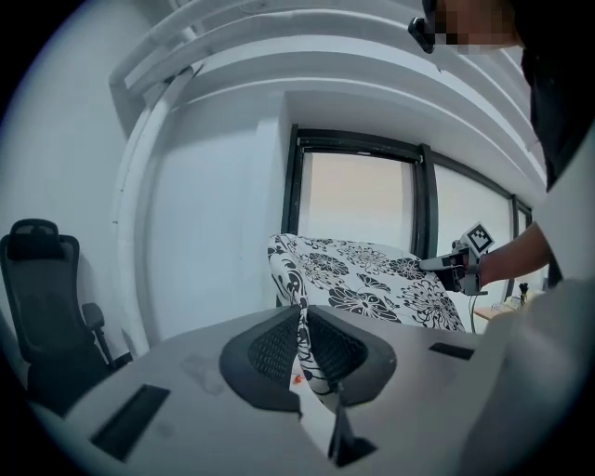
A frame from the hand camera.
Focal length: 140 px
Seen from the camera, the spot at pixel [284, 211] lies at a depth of 73 centimeters.
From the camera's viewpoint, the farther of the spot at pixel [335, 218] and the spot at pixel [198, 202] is the spot at pixel [335, 218].
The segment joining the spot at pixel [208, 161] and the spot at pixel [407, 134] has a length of 111 centimeters.
